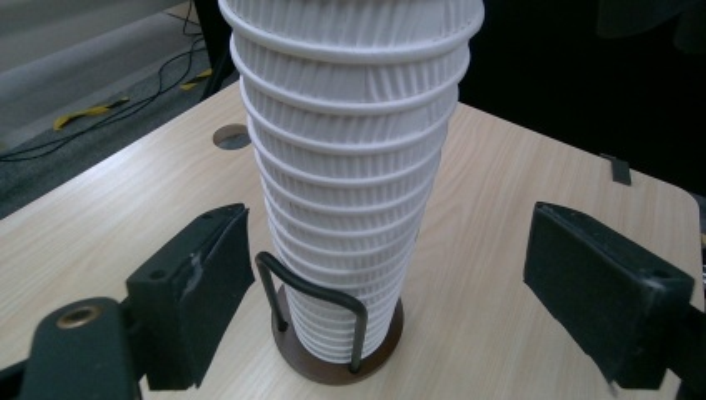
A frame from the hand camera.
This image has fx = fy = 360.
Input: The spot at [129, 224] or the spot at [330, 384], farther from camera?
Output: The spot at [129, 224].
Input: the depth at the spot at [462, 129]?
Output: ~19.4 in.
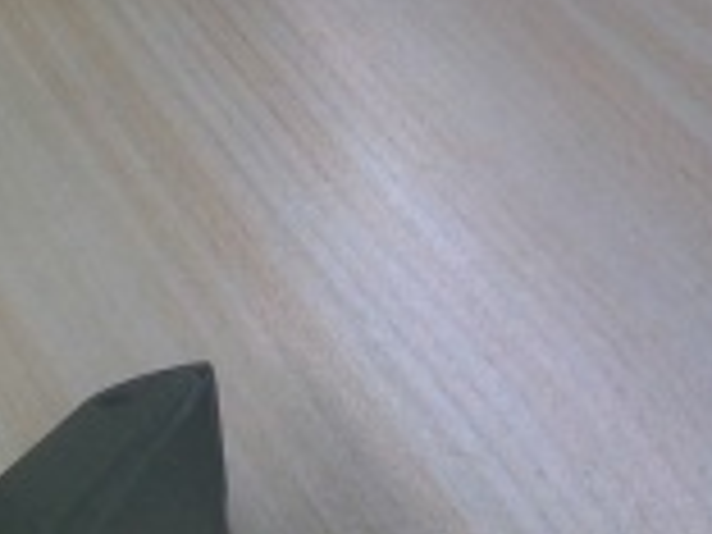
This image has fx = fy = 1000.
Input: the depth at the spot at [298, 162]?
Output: ~5.1 in.
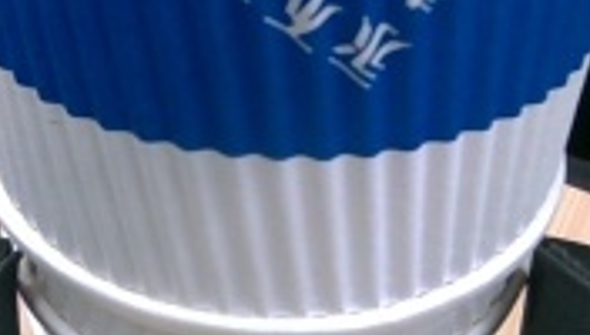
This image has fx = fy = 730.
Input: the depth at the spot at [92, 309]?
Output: ~2.9 in.
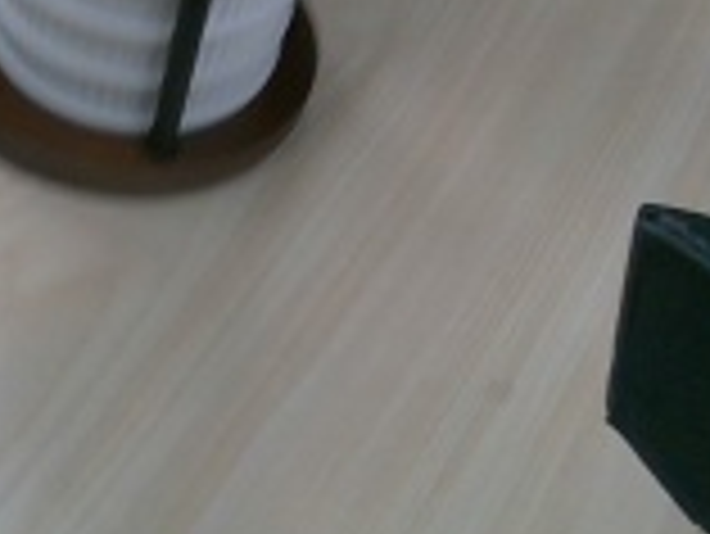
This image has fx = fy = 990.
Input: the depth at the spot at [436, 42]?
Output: ~12.0 in.
